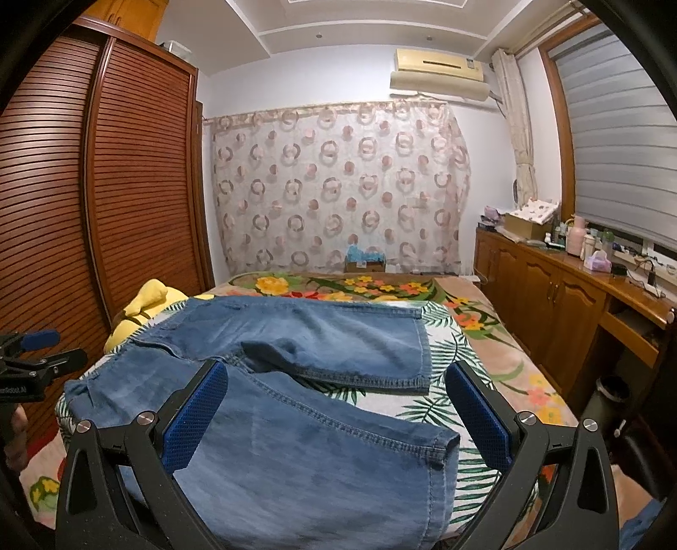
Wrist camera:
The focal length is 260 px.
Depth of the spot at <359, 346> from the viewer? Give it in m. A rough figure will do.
0.3 metres.
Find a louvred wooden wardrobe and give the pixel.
<127, 177>
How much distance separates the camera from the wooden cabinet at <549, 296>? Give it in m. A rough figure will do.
Roughly 1.1 metres from the viewpoint.
